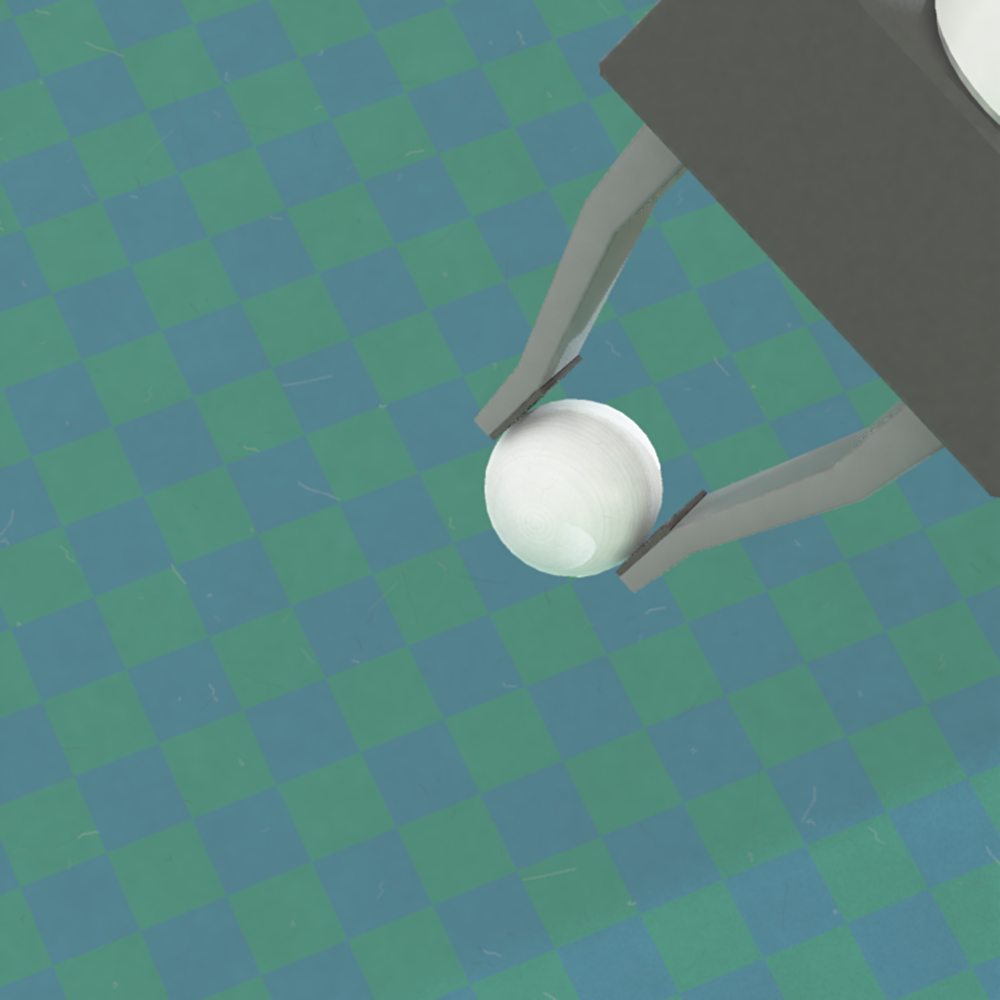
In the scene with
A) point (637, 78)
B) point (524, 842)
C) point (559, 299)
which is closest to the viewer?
point (637, 78)

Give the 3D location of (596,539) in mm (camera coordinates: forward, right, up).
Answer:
(867, 23, -9)

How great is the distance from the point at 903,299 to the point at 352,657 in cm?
121.2

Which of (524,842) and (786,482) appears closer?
(786,482)

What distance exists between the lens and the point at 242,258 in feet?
6.92

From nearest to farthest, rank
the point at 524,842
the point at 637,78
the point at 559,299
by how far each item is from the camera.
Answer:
the point at 637,78
the point at 559,299
the point at 524,842

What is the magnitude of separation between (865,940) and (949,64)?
3.884 feet

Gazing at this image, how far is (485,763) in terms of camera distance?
195.4 cm

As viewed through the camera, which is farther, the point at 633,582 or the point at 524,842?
the point at 524,842

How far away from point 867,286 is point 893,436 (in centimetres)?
4.5

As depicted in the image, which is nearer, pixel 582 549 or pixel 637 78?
pixel 637 78

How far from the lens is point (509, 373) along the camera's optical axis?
207.4cm

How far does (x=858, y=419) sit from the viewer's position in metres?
2.06

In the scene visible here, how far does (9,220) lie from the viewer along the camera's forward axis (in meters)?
2.12

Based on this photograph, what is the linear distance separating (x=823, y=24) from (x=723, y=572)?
1.25m

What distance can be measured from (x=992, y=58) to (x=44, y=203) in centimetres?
141.7

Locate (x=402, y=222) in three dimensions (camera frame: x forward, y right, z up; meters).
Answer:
(2.123, -0.056, 0.161)

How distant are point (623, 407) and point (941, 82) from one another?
4.256 ft

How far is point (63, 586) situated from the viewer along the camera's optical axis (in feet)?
6.58

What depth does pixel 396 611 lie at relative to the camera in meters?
2.00

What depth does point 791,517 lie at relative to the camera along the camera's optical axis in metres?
0.84

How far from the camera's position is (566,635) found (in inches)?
78.43

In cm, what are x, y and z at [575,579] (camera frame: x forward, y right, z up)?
(200.9, 4.1, -4.4)
